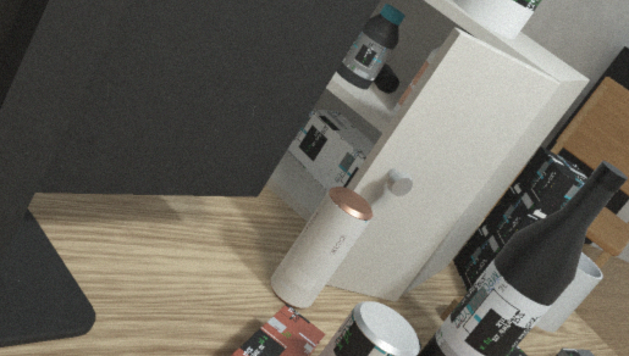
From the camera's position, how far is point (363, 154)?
1.117 meters

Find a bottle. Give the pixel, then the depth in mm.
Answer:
(519, 285), 828 mm

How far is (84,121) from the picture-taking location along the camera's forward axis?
623mm

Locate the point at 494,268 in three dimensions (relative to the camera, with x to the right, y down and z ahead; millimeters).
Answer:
(189, 96, 853)

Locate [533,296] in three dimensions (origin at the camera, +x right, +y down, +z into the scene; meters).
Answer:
(0.223, 0.121, 0.828)

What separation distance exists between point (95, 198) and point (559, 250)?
477mm

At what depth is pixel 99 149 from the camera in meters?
0.653

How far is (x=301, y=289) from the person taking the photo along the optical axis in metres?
0.856

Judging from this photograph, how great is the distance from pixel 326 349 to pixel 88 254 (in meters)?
0.241

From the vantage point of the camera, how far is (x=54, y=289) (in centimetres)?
67.7

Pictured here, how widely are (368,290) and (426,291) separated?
136 mm

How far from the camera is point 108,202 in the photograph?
847 millimetres

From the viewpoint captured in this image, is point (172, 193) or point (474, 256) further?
point (474, 256)

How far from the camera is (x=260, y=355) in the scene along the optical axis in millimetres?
706

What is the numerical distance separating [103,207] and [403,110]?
0.325m

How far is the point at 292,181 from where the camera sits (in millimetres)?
1106
